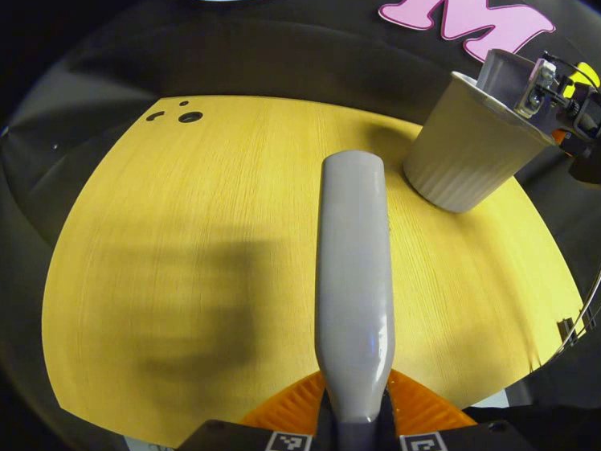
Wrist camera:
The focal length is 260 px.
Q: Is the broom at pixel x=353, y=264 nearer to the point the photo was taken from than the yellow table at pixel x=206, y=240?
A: yes
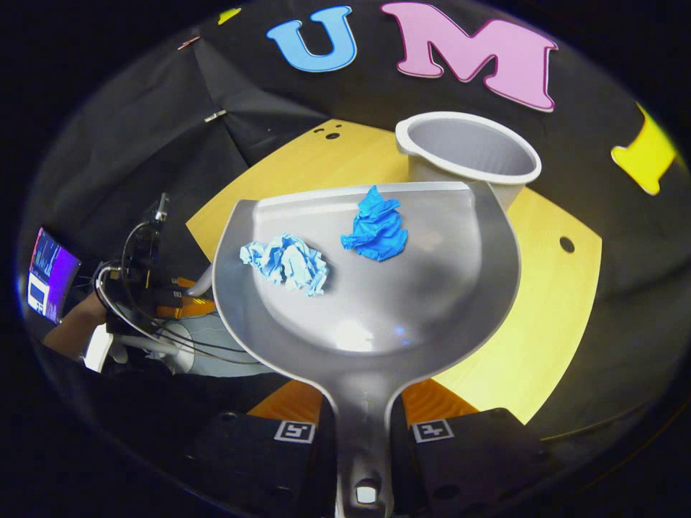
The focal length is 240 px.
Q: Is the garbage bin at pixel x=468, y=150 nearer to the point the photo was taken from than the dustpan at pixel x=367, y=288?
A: no
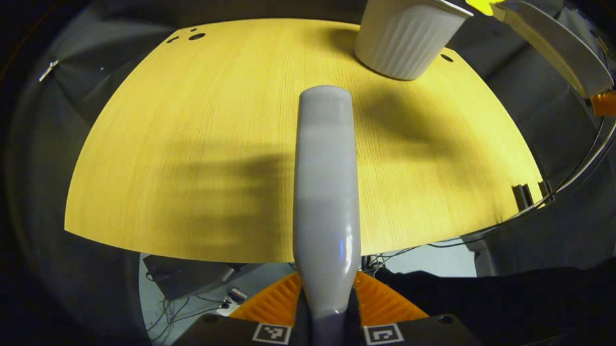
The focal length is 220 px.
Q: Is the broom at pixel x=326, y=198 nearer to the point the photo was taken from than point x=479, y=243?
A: yes
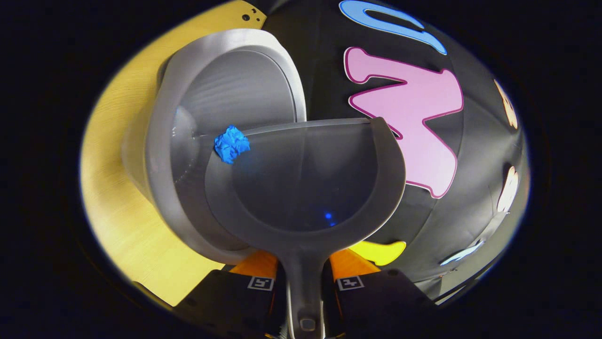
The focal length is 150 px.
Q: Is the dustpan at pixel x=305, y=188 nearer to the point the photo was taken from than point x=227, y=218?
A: no
